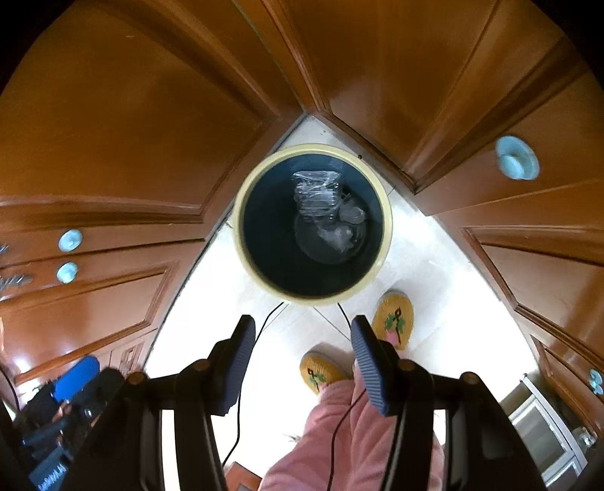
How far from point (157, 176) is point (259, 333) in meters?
0.504

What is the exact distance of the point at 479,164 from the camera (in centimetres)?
14.8

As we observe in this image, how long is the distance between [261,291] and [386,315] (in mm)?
339

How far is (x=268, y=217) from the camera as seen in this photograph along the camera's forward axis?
44.8 centimetres

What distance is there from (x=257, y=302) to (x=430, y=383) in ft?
1.977

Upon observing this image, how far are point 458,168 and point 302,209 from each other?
35.3 centimetres

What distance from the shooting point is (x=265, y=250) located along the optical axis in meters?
0.430

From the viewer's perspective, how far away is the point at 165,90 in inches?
7.40

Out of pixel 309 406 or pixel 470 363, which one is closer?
pixel 470 363

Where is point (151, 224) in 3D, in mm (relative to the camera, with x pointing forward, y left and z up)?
(360, 281, 65)

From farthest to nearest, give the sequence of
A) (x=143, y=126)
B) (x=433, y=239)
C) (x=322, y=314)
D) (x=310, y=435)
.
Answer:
(x=322, y=314) > (x=433, y=239) > (x=310, y=435) > (x=143, y=126)

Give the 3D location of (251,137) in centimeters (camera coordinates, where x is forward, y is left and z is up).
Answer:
(42.1, 10.5, 25.2)

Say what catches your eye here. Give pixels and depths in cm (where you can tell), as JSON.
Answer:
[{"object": "bin", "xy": [313, 223], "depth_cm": 55.2}, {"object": "crinkled clear plastic wrapper", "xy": [316, 193]}]

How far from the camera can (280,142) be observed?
533 millimetres

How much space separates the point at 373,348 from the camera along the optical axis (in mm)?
88

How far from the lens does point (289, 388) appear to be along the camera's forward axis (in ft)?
2.139

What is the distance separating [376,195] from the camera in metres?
0.309

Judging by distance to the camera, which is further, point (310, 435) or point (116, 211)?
point (310, 435)
